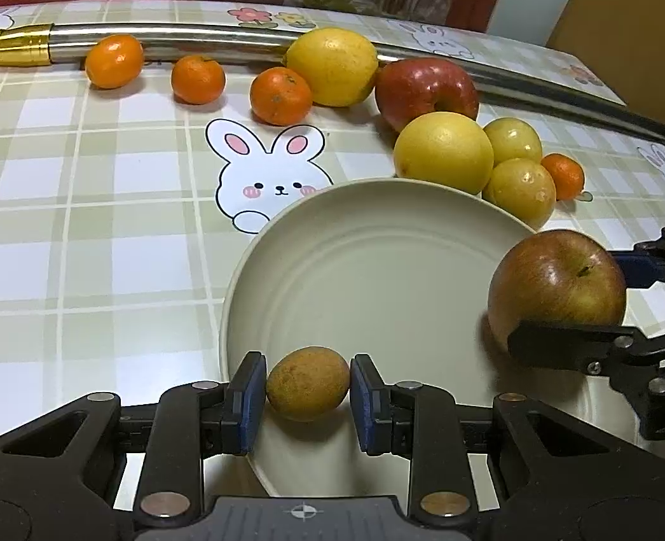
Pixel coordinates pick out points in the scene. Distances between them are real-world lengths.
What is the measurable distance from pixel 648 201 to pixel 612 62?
351mm

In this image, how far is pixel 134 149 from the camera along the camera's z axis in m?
0.240

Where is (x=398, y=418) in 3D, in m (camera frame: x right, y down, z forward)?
(0.016, 0.034, 0.106)

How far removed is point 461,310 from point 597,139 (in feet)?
1.063

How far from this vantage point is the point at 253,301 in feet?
0.596

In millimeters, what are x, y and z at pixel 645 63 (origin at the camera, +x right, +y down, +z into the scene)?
(476, -302, 550)

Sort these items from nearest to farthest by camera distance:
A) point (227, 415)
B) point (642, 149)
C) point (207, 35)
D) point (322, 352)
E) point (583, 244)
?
1. point (227, 415)
2. point (322, 352)
3. point (583, 244)
4. point (207, 35)
5. point (642, 149)

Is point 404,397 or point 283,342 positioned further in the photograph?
point 283,342

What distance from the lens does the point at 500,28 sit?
3.604 feet

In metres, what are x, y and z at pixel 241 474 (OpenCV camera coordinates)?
(-0.031, 0.072, 0.155)

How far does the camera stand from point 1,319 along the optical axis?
0.527 feet

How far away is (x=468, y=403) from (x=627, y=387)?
0.077 m

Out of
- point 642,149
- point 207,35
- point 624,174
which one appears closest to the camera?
point 207,35

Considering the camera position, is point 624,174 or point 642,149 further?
point 642,149

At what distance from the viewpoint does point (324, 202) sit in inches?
8.56

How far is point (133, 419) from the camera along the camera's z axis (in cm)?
9.2

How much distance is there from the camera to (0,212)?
7.46 inches

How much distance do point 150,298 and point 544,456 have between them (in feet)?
0.536

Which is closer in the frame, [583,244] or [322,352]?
[322,352]

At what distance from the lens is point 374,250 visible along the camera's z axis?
0.759 feet

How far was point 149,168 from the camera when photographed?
0.768 feet

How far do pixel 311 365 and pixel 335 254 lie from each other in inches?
3.41

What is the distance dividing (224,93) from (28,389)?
0.220 metres
